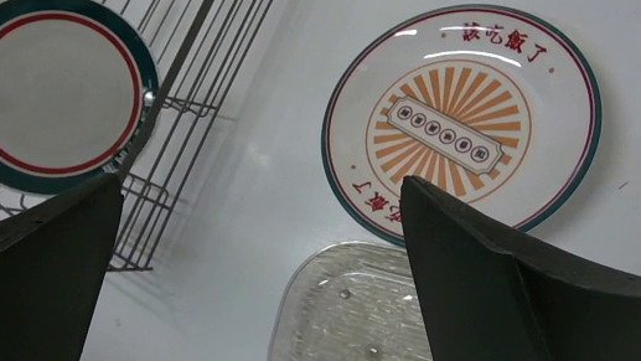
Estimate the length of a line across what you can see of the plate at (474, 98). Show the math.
Physical size ≈ 19.8 cm
Edges: (322, 136), (600, 106)
Apparent size = √((600 − 322)² + (136 − 106)²) = 280 px
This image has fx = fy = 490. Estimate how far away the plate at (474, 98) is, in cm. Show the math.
Distance = focal length × physical size / apparent size = 490 × 19.8 / 280 = 34.6 cm
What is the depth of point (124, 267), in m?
0.480
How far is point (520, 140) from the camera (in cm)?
34.1
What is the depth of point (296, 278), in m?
0.391
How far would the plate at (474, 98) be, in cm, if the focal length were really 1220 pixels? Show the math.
Distance = focal length × physical size / apparent size = 1220 × 19.8 / 280 = 86.3 cm
